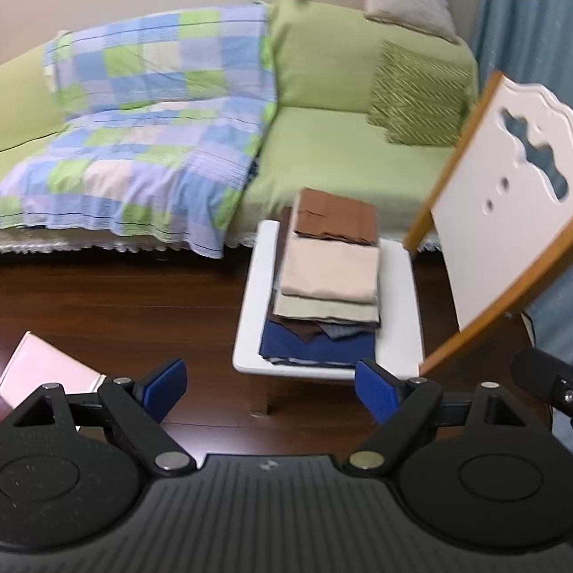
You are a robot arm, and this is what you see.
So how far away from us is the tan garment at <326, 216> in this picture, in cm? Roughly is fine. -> Maybe 62 centimetres.
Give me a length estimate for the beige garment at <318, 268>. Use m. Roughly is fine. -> Somewhere around 0.17 metres.
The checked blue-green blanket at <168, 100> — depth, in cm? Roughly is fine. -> 122 centimetres or so.
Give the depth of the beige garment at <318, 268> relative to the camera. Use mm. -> Approximately 586 millimetres.
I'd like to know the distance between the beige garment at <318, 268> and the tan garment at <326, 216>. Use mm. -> Best guess: 113 millimetres.
